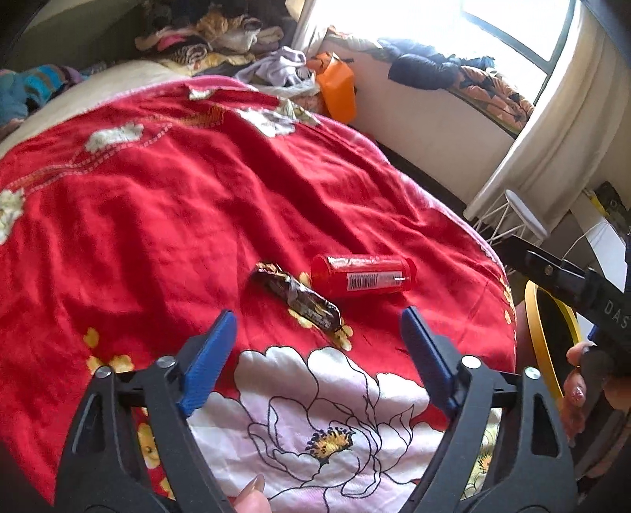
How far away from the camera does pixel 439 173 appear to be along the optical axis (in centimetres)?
133.9

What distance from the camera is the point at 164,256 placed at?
0.472 ft

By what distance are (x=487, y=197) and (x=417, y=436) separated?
1.25 m

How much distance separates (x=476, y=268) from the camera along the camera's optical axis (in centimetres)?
26.6

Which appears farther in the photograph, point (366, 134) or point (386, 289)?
point (366, 134)

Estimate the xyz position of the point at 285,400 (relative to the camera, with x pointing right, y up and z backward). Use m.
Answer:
(-0.017, -0.085, -0.120)

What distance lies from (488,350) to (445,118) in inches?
55.47

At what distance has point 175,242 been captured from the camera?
15.6 centimetres

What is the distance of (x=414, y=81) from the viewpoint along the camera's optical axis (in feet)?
3.50

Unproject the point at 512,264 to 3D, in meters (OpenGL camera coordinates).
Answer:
(0.118, -0.008, -0.110)

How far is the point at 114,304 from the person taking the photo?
0.394 ft

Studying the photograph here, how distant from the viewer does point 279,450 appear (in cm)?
9.8

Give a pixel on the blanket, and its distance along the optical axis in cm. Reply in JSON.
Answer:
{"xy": [157, 220], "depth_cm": 16.2}

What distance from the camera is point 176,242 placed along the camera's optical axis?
15.6 centimetres

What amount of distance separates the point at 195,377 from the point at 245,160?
240 mm

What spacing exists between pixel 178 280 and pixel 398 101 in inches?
61.80

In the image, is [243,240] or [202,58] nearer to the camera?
[243,240]

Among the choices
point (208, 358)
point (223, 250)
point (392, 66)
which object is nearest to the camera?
point (208, 358)
